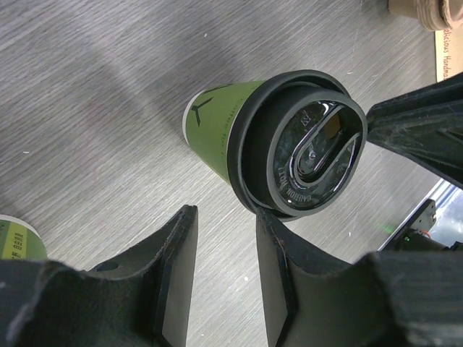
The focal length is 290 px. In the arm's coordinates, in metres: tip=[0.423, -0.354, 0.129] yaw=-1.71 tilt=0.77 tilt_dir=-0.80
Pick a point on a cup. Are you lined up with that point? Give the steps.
Cup: at (283, 136)
Where the gripper would land if lowered straight down: (160, 163)
Gap right in the picture ~ 0.026 m
Gap up in the picture ~ 0.038 m
Picture right, in the arm's axes = (cos(yaw), sin(yaw)) = (cos(-1.71), sin(-1.71)) = (-0.139, -0.990)
Picture up, in the arm's axes = (-sin(yaw), cos(yaw)) = (0.990, -0.139)
Move = gap right * picture right + gap up * picture up = 0.026 * (-0.139, -0.990) + 0.038 * (0.990, -0.139) = (0.034, -0.031) m
New position = tip + move = (0.423, -0.354) + (0.034, -0.031) = (0.457, -0.385) m
Distance to move = sqrt(0.034**2 + (-0.031)**2) = 0.046 m
Lined up (within 0.02 m)? 0.046 >= 0.02, so no
